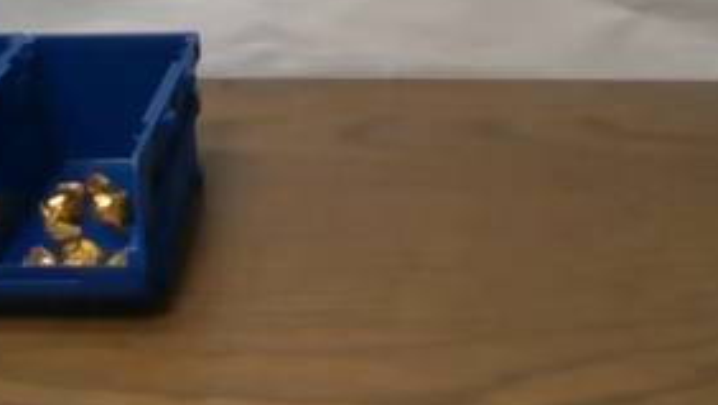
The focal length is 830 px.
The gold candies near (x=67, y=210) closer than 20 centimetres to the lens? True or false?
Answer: false
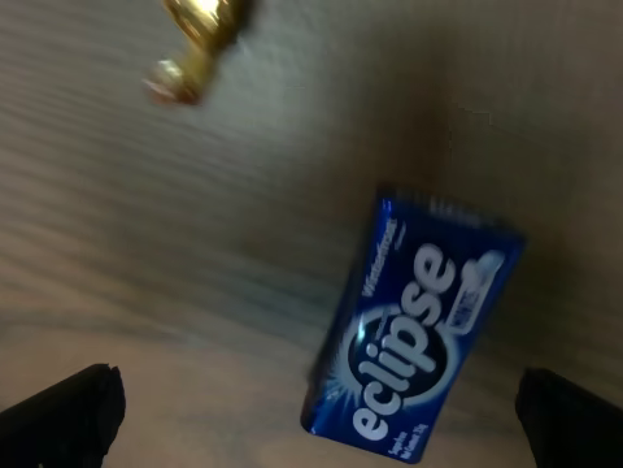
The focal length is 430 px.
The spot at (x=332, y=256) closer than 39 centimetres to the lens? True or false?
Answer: true
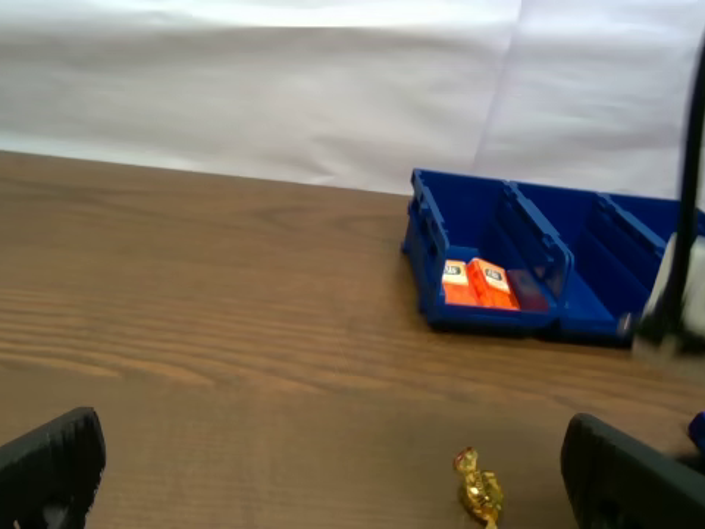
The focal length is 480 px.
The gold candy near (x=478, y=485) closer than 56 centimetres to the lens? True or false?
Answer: true
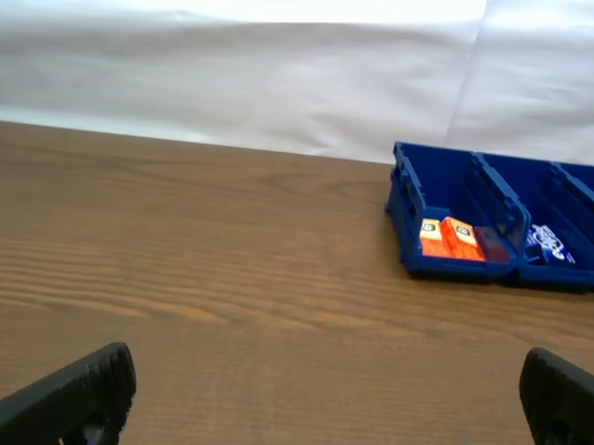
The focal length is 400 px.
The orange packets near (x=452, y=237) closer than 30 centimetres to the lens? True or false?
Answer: false
